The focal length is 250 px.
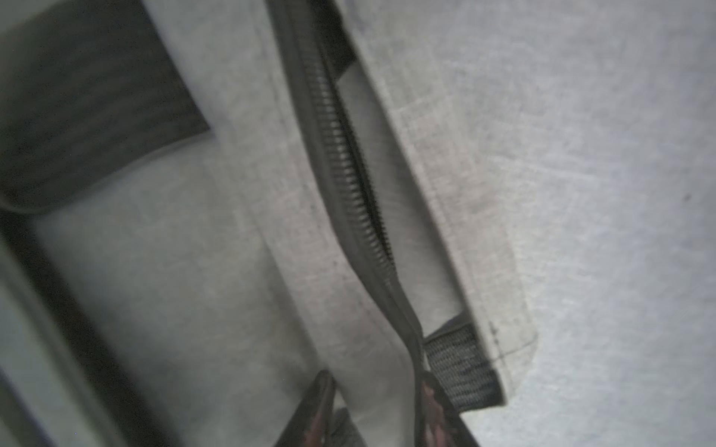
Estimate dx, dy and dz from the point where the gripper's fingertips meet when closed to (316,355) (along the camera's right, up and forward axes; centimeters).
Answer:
(-1.7, 0.5, 0.0)

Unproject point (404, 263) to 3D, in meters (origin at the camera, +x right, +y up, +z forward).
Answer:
(0.015, -0.012, 0.090)

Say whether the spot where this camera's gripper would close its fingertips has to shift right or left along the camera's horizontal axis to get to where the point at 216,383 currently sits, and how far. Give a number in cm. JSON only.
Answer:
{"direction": "left", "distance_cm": 5.6}

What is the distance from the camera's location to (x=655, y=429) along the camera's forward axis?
0.110m

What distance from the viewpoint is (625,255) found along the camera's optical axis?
85 mm

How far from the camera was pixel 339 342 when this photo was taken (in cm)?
8.6

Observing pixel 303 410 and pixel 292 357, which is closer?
pixel 303 410

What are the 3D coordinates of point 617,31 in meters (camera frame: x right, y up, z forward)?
(0.069, 0.050, 0.067)

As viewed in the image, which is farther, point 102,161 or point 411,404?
point 411,404

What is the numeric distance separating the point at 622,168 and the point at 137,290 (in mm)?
163

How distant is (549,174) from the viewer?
0.262 feet

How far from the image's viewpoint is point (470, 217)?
0.270 ft

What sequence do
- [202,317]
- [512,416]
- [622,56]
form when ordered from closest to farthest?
[622,56], [202,317], [512,416]

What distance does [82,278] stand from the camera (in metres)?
0.083

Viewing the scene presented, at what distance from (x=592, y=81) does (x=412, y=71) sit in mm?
51

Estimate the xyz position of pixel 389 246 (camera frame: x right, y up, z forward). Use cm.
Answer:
(1.0, -0.6, 8.8)

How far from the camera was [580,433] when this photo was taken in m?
0.113

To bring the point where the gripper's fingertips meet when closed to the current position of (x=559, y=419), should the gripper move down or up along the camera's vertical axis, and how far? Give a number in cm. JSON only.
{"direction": "down", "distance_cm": 2.9}

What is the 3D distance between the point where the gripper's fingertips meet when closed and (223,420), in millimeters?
60

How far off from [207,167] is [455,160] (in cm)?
7.8

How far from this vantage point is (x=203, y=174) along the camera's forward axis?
3.10 inches

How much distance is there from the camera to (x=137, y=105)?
6.8cm

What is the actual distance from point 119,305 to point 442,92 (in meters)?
0.126

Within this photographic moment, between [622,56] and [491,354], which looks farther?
[491,354]

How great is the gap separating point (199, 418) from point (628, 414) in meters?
0.181

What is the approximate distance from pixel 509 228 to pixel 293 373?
0.094 meters

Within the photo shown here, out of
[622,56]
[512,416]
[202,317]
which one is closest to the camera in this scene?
[622,56]
